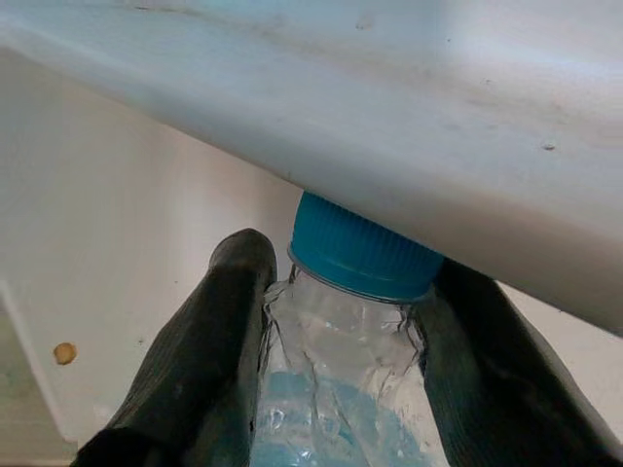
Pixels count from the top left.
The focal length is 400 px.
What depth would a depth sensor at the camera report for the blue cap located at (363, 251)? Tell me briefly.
Somewhere near 0.072 m.

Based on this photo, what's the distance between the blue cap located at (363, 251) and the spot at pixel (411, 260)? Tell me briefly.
Just about 0.010 m.

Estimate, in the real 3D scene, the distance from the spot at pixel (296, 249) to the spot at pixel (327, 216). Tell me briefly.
Around 0.009 m, point to point.

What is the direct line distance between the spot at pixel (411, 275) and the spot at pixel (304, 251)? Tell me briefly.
Just about 0.021 m.

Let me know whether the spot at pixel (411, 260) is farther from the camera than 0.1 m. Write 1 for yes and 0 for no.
0

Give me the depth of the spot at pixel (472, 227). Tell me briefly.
About 0.076 m.

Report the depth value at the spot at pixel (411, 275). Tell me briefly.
Somewhere near 0.073 m.

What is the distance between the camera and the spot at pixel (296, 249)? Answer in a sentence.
It's 0.074 m away.

